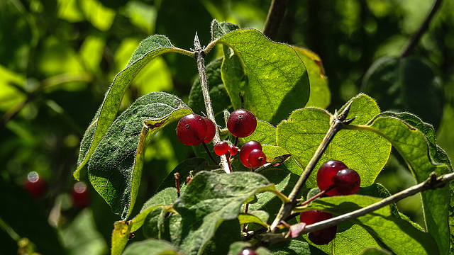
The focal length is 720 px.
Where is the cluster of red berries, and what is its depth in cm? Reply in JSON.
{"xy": [236, 127], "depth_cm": 17.7}
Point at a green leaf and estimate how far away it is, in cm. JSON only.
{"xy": [118, 91], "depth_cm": 18.3}
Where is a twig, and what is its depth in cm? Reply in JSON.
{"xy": [206, 95], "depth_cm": 18.8}
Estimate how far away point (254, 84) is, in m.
0.203
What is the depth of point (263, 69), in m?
0.200
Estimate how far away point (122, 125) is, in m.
0.178
